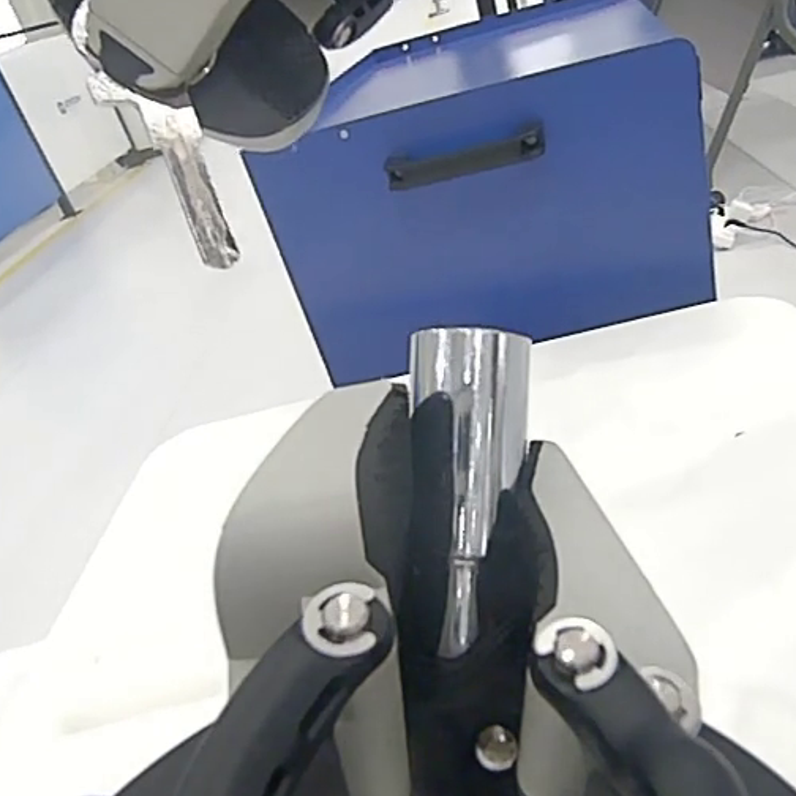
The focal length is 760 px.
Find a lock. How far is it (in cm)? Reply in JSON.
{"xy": [460, 466], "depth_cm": 11.6}
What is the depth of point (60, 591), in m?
1.623
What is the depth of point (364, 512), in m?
0.103
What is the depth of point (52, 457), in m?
2.154
